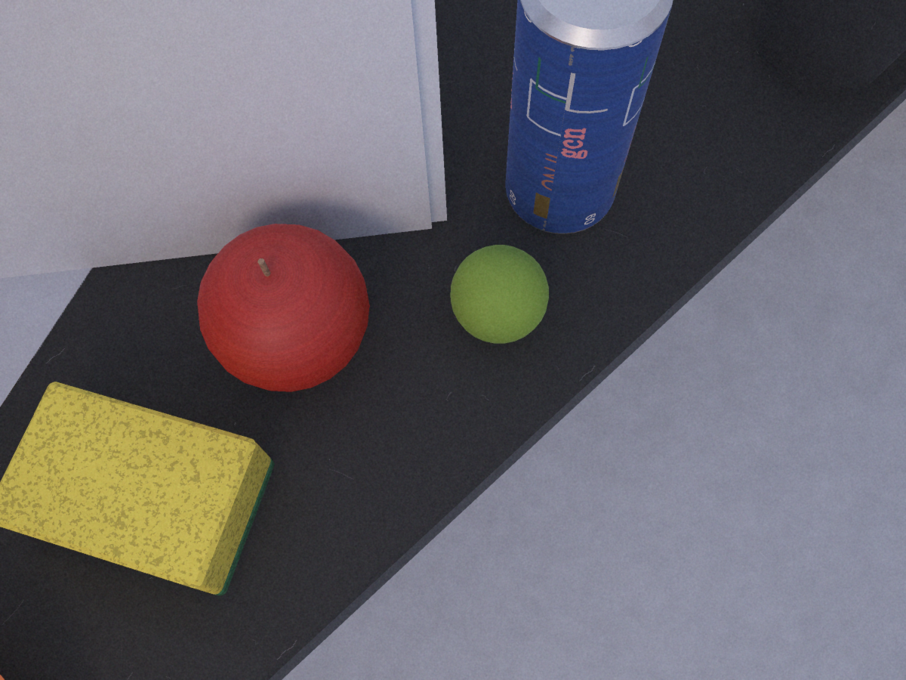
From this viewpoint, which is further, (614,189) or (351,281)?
(614,189)

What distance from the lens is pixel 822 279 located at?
3.765 feet

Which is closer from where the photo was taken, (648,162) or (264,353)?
(264,353)

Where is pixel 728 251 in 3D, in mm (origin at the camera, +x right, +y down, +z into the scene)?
(130, -41, 394)

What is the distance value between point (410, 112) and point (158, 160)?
10.0 cm

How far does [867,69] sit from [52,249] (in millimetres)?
390

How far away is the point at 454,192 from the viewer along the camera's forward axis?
408 mm

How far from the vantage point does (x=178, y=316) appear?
386mm

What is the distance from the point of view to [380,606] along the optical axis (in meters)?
1.001

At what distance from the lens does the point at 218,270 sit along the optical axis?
32.8cm

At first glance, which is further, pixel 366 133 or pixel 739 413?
pixel 739 413

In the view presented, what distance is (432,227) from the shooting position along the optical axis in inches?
15.78

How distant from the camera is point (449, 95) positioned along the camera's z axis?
0.429 meters

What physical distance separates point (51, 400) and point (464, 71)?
25.4 centimetres

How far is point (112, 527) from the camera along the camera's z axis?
31.5 cm

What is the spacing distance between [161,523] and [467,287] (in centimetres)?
15.1

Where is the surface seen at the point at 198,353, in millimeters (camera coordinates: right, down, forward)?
(-115, 6, 380)

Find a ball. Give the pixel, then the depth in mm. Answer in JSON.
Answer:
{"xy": [499, 294], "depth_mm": 342}
